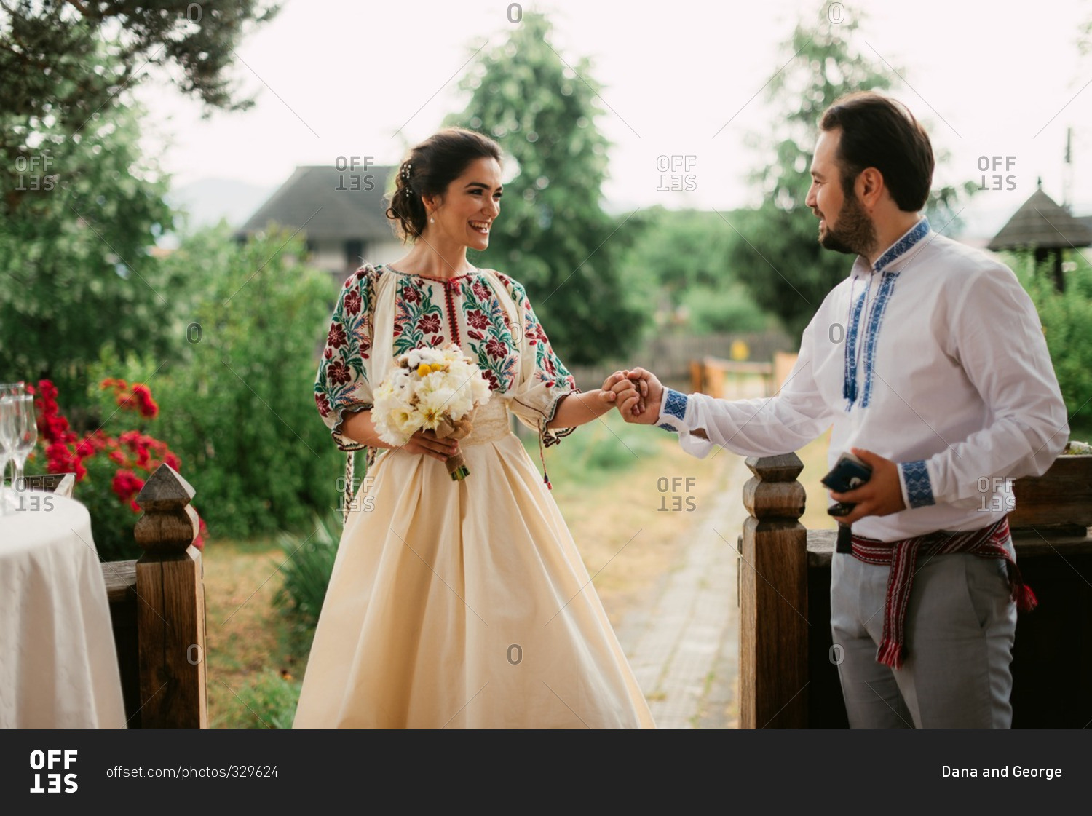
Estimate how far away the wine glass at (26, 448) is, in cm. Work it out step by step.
Endpoints: (27, 391), (23, 491)
True size ≈ 25.8 cm
Size in pixels = √((27 − 23)² + (491 − 391)²) = 100 px
Focal length ≈ 880 px
Depth = focal length × true size / size in pixels = 880 × 25.8 / 100 = 227.0 cm
